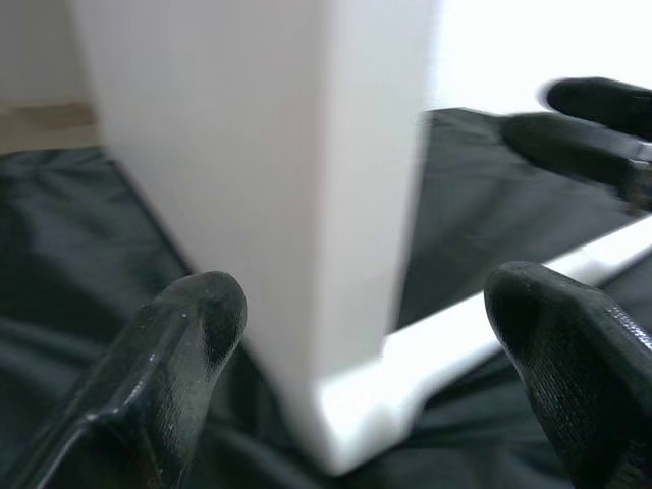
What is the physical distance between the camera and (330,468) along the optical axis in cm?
19.4

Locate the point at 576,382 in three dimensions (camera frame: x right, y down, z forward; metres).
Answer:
(0.042, 0.023, 0.070)

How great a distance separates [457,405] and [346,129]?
16.3 cm

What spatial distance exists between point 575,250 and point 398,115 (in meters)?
0.300

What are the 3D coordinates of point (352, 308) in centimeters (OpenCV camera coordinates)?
(1.0, 2.7, 17.8)

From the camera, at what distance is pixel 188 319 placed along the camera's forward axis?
0.074 meters

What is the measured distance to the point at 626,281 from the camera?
0.323 meters

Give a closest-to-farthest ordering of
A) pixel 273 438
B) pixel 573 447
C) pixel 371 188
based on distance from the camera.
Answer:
pixel 573 447, pixel 371 188, pixel 273 438

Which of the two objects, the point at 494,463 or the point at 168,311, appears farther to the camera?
the point at 494,463

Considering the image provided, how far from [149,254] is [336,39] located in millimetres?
276

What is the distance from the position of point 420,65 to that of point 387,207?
0.050m

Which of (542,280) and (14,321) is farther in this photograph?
(14,321)

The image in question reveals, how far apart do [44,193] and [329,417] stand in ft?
1.353

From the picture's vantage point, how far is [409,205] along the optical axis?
6.28 inches

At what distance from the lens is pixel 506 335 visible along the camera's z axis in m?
0.093

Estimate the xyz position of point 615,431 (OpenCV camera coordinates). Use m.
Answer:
(0.043, 0.028, 0.062)

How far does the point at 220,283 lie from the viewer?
0.302 feet

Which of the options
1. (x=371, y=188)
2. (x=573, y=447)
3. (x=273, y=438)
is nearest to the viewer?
(x=573, y=447)

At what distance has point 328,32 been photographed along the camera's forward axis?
0.383ft

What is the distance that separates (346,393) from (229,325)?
0.402ft

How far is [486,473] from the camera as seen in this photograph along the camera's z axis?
0.194m

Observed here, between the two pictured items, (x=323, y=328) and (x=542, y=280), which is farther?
(x=323, y=328)

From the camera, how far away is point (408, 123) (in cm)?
14.0
